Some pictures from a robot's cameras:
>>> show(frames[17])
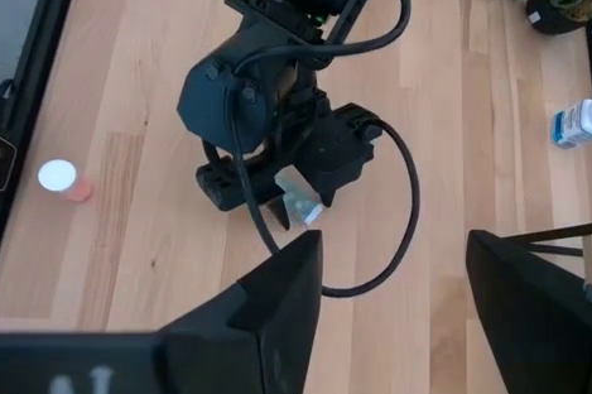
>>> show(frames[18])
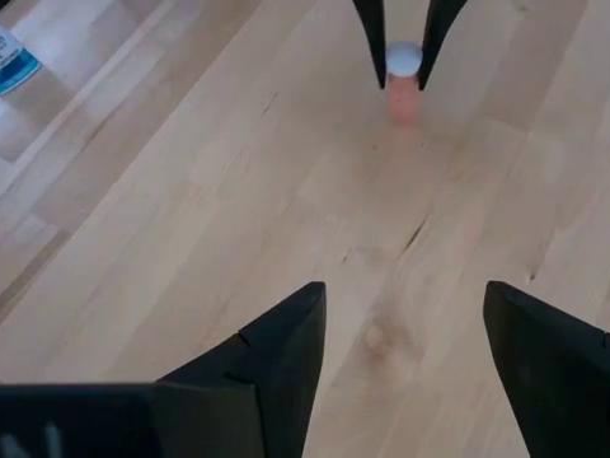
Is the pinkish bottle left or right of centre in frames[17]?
left
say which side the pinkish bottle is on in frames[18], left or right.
right
